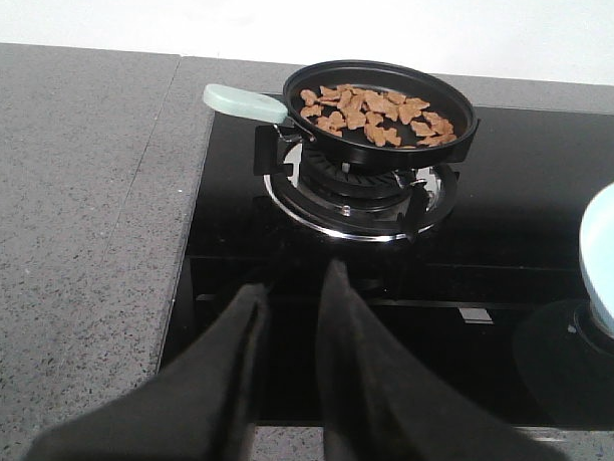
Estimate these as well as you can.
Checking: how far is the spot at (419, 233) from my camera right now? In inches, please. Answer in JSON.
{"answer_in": 16.9}
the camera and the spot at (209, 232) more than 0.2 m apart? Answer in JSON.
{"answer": true}
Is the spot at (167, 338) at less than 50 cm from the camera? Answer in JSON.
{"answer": true}
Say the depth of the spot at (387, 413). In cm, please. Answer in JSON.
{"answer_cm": 6.8}
